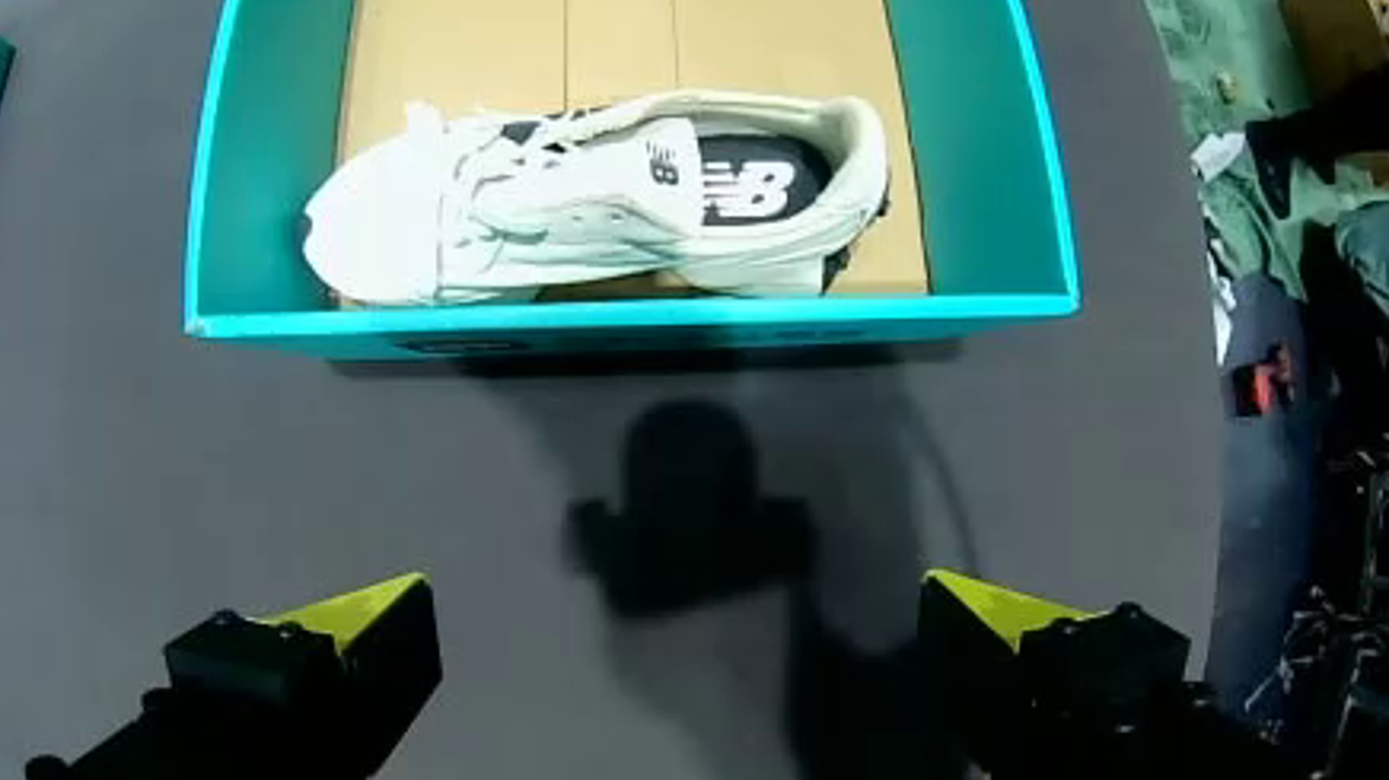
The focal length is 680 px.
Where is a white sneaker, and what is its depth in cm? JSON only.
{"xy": [743, 192], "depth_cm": 33.2}
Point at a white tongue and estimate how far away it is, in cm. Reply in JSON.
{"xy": [645, 170], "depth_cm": 28.5}
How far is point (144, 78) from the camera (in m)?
0.359
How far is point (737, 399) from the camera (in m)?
0.372
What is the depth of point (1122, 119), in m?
0.416
